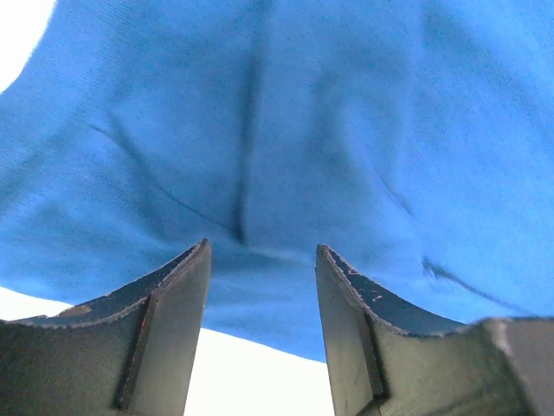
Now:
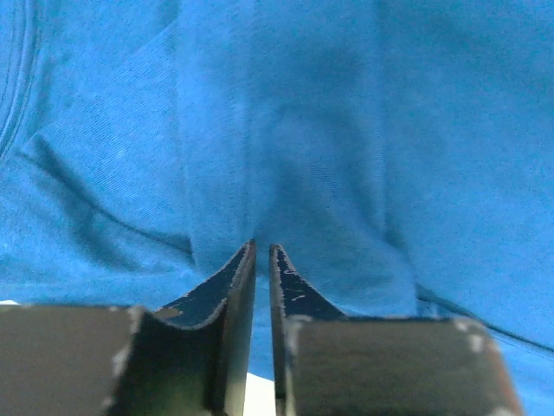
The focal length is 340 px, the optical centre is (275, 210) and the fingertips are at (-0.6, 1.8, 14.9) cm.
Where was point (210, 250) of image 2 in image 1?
[263, 224]
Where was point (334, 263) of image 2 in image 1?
[360, 231]
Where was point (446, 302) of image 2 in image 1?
[437, 264]
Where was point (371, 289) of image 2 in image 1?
[388, 253]
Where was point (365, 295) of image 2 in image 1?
[382, 259]
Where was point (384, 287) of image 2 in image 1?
[399, 252]
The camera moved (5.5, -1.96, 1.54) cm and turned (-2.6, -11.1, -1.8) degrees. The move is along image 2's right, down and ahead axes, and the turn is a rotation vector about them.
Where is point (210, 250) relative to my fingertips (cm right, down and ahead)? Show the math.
Same point in image 1: (263, 224)
Lens distortion: small
Corrected for the turn = (263, 224) rotated by (2.6, 11.1, 1.8) degrees = (329, 209)
Shift in x = 329 - 210 = 119 px
Pixels from centre = 329 - 275 = 54 px
Depth = (focal length × move right - pixels from centre × move ahead) / shift = (340 × 5.5 - 54 × 1.54) / 119 = (1870 - 83.16) / 119 = 1786.84 / 119 = 15.0 cm
Right of the camera = (x - centre x) × depth / focal length = (210 - 275) × 15.0 / 340 = -2.9 cm
Down from the camera = (y - centre y) × depth / focal length = (250 - 210) × 15.0 / 340 = 1.8 cm
Offset = (right, down, depth) - fingertips = (-2.9, 1.8, 15.0) - (-0.6, 1.8, 14.9) = (-2.3, 0.0, 0.1) cm
Between the fingers? maybe
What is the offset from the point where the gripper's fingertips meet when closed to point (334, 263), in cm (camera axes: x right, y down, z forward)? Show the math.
Same point in image 1: (360, 231)
Lens distortion: small
Corrected for the turn = (360, 231) rotated by (2.6, 11.1, 1.8) degrees = (434, 220)
Shift in x = 434 - 334 = 100 px
Pixels from centre = 434 - 275 = 159 px
Depth = (focal length × move right - pixels from centre × move ahead) / shift = (340 × 5.5 - 159 × 1.54) / 100 = (1870 - 244.86) / 100 = 1625.14 / 100 = 16.3 cm
Right of the camera = (x - centre x) × depth / focal length = (334 - 275) × 16.3 / 340 = 2.8 cm
Down from the camera = (y - centre y) × depth / focal length = (263 - 210) × 16.3 / 340 = 2.5 cm
Offset = (right, down, depth) - fingertips = (2.8, 2.5, 16.3) - (-0.6, 1.8, 14.9) = (3.4, 0.7, 1.4) cm
Between the fingers? maybe
